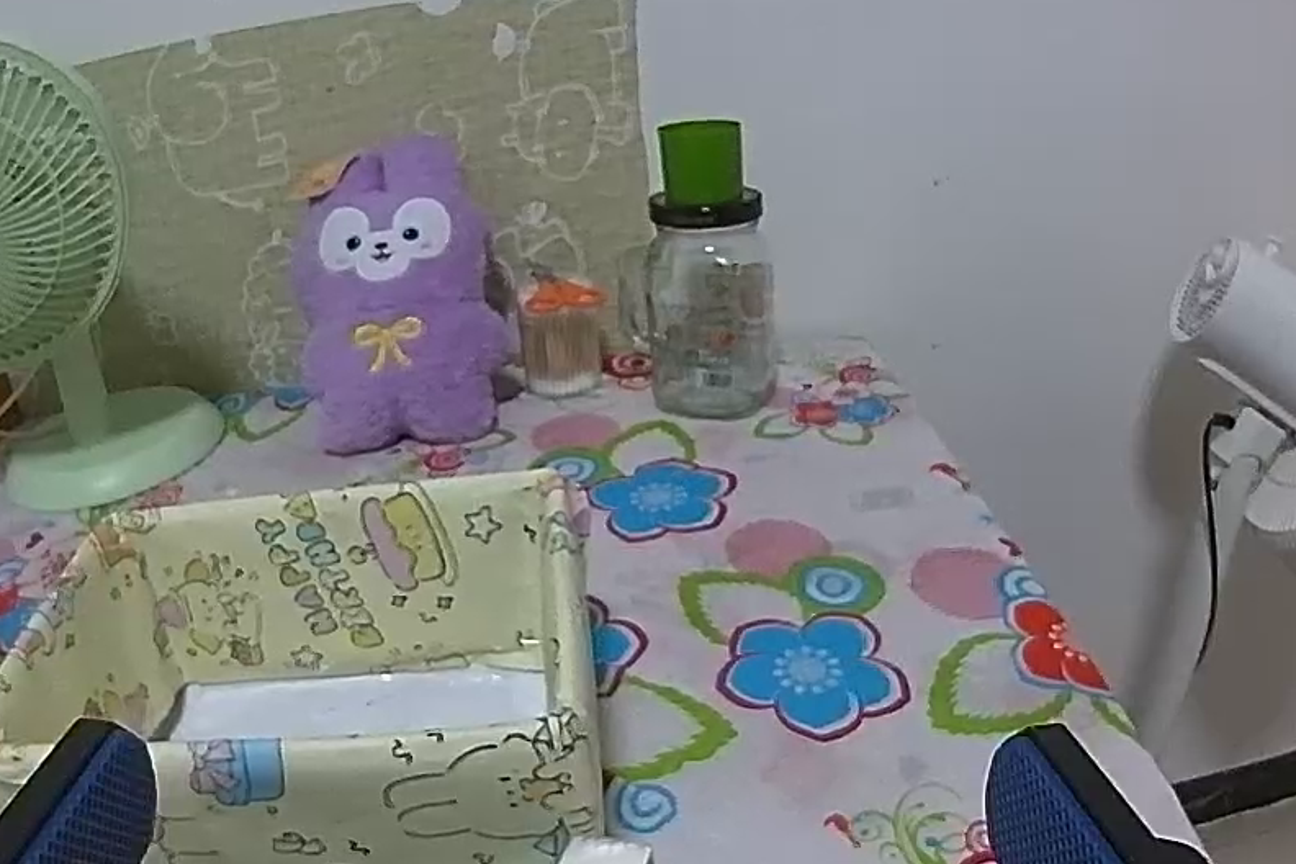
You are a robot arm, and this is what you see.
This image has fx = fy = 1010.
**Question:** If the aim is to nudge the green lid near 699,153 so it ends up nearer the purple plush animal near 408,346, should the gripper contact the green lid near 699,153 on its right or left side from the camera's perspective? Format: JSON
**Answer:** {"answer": "right"}

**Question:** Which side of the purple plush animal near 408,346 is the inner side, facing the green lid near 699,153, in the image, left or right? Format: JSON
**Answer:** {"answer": "right"}

